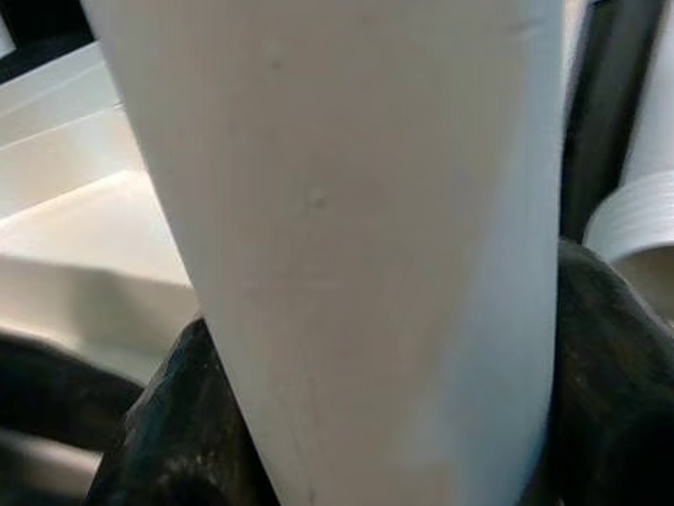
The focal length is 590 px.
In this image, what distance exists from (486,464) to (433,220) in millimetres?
26

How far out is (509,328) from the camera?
0.181 ft

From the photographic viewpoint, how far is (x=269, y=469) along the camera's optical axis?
63 mm

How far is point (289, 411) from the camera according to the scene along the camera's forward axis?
0.189 ft

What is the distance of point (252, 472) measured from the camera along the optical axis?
0.202 ft

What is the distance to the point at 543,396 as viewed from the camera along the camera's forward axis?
0.062 meters

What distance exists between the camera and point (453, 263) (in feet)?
0.169

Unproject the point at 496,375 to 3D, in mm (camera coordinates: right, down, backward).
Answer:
(15, 11, -56)

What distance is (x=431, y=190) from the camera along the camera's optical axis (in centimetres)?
5.0

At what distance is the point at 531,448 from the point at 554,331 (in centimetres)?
1.2

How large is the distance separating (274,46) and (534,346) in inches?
1.47

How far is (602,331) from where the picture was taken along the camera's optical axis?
0.061 metres

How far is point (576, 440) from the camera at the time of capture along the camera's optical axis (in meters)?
0.061

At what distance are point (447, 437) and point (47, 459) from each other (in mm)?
121

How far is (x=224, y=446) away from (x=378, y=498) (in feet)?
0.053

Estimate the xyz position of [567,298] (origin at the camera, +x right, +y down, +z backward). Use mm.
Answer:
(26, 5, -66)

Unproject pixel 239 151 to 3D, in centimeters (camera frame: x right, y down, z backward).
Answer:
(-0.9, -0.9, -5.1)
